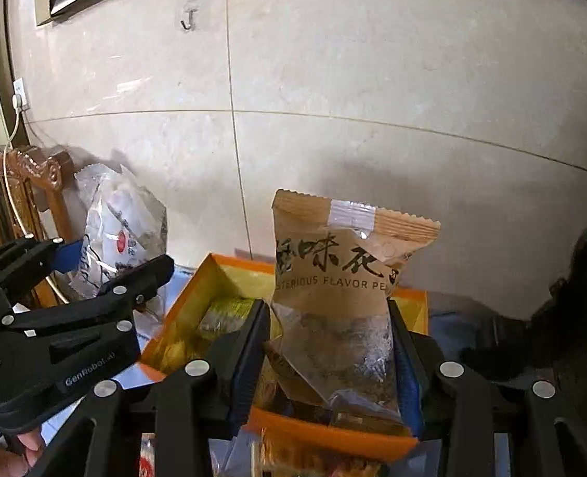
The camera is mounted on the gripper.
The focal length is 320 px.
- distance from camera to point (372, 98)? Roughly is fine.
- 12 inches
- Please tell me the depth of point (576, 65) as seen from the camera. Roughly is fine.
- 8 inches
- What's the depth of point (297, 118) in this frame? Roughly is fine.
- 14 inches
- I'd like the distance from the camera to point (150, 98). Roughly is fine.
- 16 inches
- does point (438, 408) exceed 3.4 inches in distance from the camera
- no
- What's the range from the camera to point (337, 402)? Roughly is fine.
- 4 inches
- Checking: how far is point (419, 53) from my camera right now? Roughly is fine.
- 11 inches
